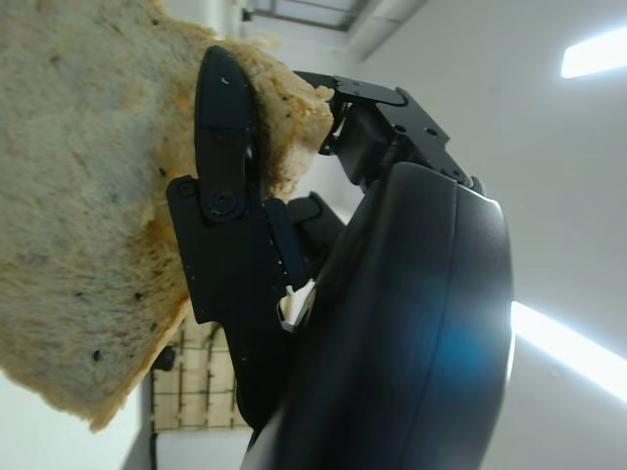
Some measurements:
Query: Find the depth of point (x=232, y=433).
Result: About 12.2 ft.
